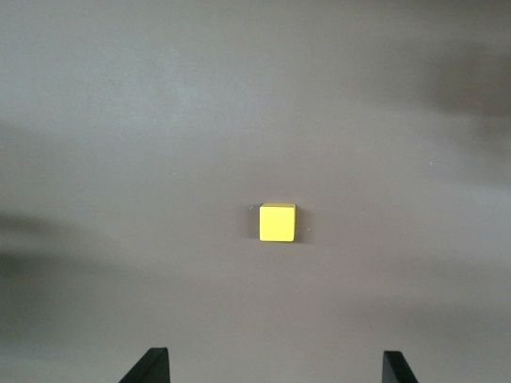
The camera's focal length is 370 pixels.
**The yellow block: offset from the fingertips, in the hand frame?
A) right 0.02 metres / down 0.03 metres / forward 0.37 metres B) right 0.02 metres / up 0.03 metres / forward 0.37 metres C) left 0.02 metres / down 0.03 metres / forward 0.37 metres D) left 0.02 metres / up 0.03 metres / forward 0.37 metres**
D

